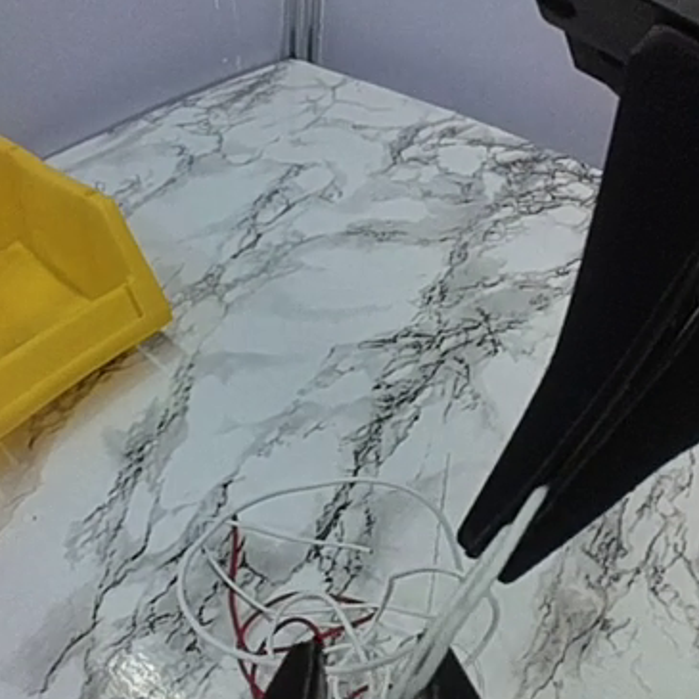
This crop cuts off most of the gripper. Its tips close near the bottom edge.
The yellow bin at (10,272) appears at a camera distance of 36.8 centimeters.
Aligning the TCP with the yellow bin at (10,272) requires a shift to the left.
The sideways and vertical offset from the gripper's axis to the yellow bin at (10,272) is 22.6 centimeters to the left and 3.0 centimeters down.
